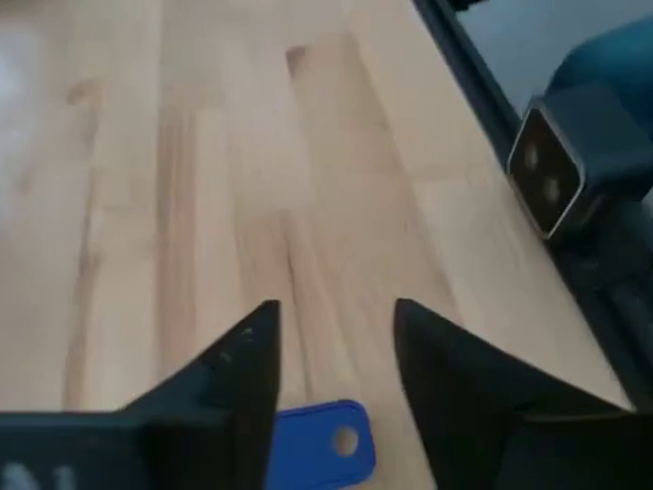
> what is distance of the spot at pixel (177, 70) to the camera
314 mm
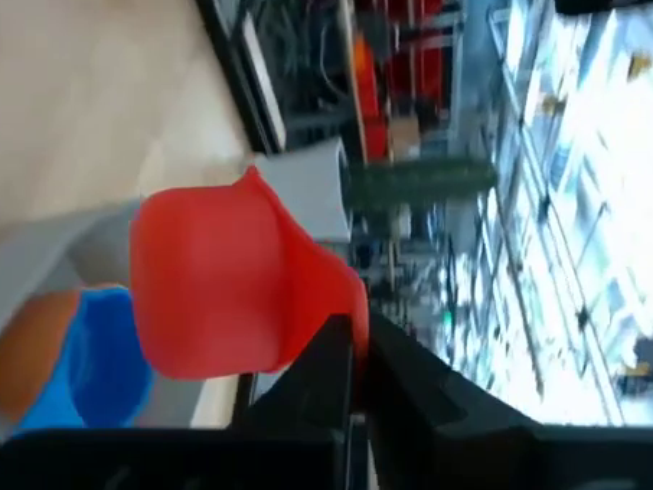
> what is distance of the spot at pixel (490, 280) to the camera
4511 mm
